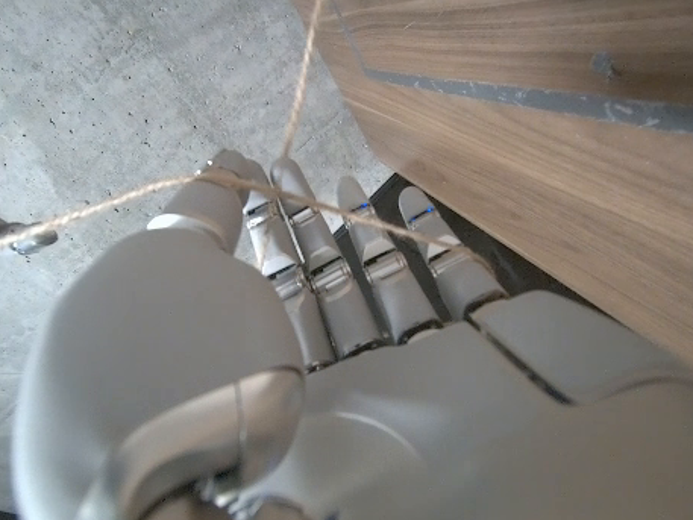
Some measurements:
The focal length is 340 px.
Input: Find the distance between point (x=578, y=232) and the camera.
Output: 14.5 inches
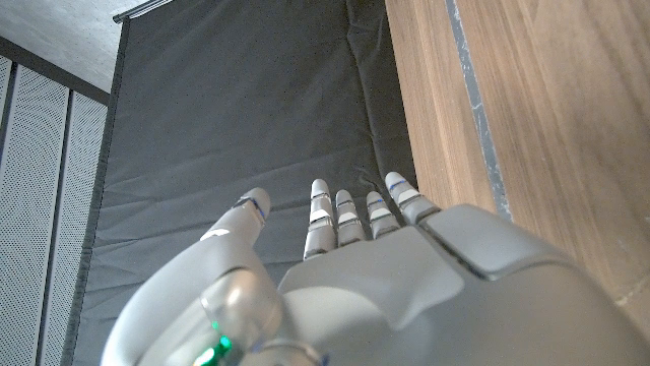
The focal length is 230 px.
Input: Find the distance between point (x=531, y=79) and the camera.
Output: 6.0 inches
